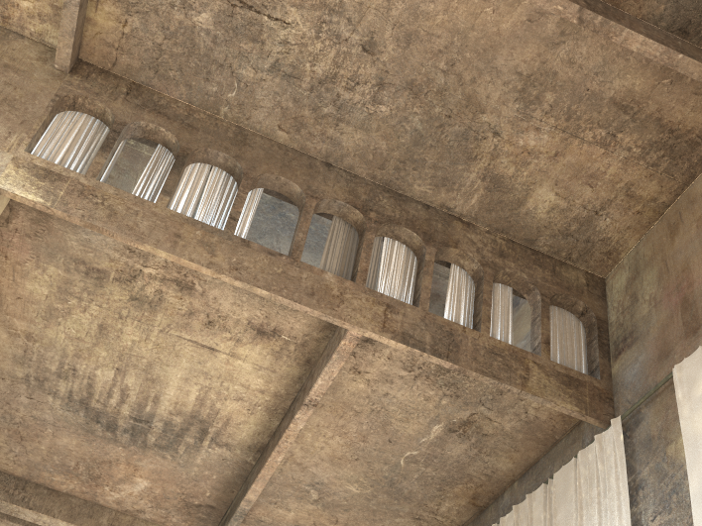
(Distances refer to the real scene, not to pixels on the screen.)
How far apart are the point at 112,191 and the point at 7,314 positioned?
3.06 m

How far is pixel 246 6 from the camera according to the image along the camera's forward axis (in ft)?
36.1

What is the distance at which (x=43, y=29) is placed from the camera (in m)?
11.6

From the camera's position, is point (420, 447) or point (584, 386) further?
point (420, 447)

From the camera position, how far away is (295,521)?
1469 cm

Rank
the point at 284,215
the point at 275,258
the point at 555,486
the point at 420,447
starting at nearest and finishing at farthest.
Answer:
the point at 275,258, the point at 555,486, the point at 420,447, the point at 284,215

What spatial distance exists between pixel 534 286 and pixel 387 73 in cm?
354

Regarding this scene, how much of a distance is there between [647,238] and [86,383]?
8.36 meters

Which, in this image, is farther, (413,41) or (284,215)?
(284,215)

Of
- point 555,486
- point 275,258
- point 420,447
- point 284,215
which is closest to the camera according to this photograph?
point 275,258

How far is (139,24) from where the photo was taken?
1135cm

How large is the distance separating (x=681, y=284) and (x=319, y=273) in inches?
175

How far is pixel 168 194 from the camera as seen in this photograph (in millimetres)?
10700

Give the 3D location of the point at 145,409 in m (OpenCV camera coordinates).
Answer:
(-3.17, 2.25, 13.12)

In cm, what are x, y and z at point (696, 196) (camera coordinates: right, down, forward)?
(439, -82, 1155)

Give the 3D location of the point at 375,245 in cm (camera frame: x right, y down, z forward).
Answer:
(33, -23, 1209)

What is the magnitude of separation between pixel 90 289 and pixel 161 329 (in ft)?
3.53

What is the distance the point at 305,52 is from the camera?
11307mm

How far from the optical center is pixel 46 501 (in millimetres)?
14935

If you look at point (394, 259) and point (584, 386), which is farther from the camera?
point (394, 259)

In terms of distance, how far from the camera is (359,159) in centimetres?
1225

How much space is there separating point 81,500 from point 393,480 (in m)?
5.88

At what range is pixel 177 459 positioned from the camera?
13912mm
